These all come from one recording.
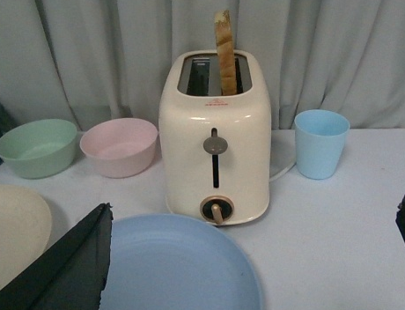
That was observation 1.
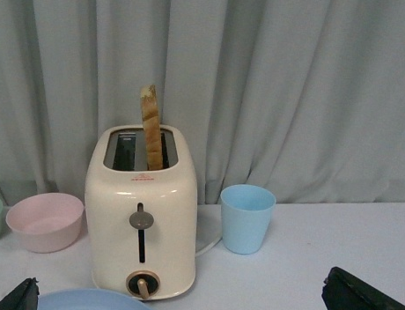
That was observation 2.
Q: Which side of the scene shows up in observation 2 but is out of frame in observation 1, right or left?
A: right
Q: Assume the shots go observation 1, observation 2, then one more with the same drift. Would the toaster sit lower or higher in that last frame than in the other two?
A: lower
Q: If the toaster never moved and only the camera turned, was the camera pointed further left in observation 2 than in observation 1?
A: no
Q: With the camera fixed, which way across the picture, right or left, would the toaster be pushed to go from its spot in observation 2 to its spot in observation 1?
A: right
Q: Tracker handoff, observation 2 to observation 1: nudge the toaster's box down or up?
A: up
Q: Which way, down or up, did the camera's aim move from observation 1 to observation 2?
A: up
